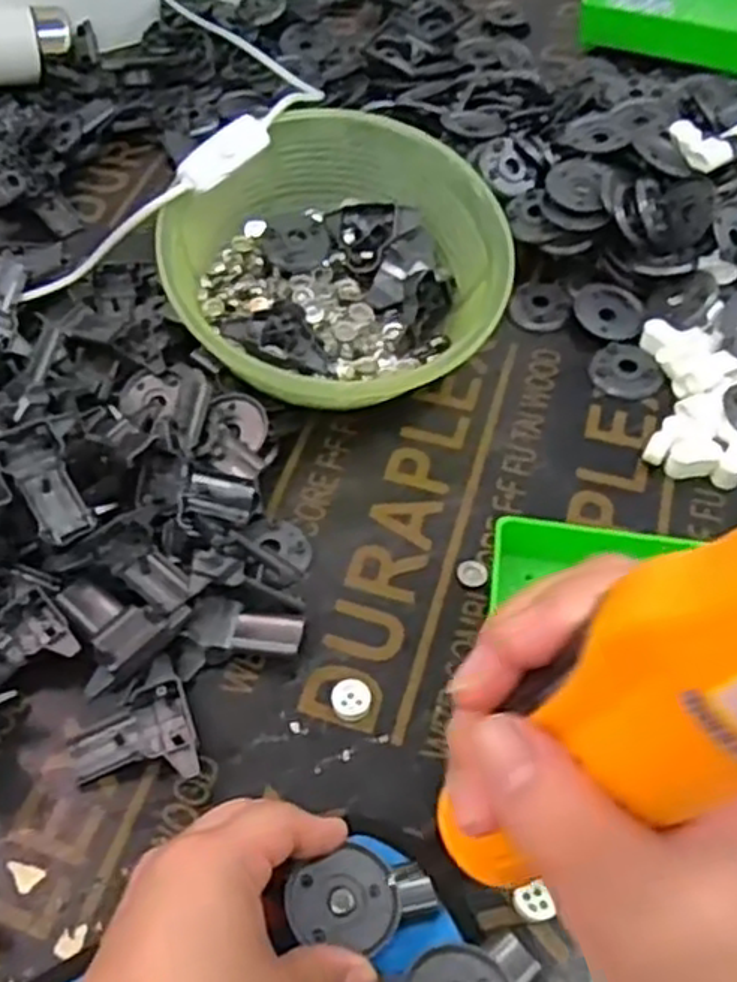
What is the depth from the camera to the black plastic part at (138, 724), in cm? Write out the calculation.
Edges: (69, 742), (198, 742)
Physical size across the line of sight ≈ 5.7 cm
Apparent size = 198 - 69 = 129 px
Focal length ≈ 900 px
Depth = focal length · physical size / apparent size = 900 · 5.7 / 129 = 39.8 cm
